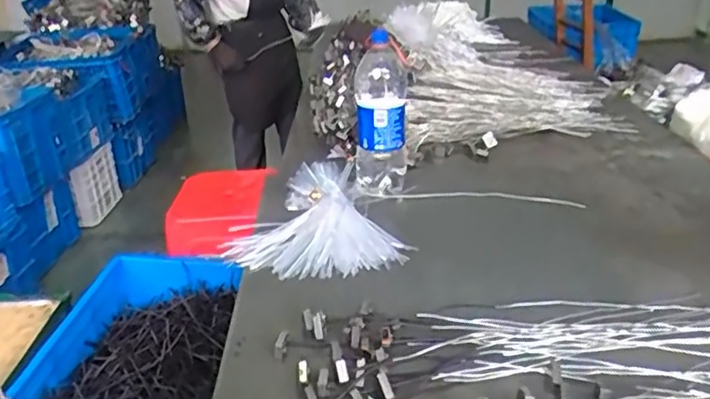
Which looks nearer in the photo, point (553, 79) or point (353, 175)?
point (353, 175)

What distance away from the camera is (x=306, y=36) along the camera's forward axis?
2.518 m

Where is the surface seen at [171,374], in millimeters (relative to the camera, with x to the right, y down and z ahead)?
(-356, 339, 1197)

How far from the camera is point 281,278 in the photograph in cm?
104.3

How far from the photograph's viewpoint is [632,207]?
1.302 metres

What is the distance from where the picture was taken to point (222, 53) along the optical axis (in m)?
2.337

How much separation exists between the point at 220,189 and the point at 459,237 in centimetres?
69.8

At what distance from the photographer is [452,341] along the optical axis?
0.848 meters

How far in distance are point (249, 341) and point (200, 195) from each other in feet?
2.644

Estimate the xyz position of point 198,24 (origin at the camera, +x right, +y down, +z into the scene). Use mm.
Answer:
(-602, -672, 2370)

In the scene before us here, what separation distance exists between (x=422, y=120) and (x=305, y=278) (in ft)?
2.403

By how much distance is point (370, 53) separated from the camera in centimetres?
121.1

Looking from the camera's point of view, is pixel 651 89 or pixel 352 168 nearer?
pixel 352 168

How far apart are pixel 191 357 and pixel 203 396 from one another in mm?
86

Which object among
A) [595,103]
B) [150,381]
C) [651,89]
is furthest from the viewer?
[651,89]

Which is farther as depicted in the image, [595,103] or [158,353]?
[595,103]

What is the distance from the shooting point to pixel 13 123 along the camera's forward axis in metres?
2.255

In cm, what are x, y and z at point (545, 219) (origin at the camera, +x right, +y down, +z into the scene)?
(38.6, 4.0, 125.2)

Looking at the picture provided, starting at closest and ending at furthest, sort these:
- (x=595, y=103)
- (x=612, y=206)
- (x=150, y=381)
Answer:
(x=150, y=381) → (x=612, y=206) → (x=595, y=103)

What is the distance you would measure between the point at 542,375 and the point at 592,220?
1.677 ft

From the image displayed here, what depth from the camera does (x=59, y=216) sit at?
100.78 inches

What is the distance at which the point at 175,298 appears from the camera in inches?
55.41

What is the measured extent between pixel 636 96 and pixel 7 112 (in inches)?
86.00
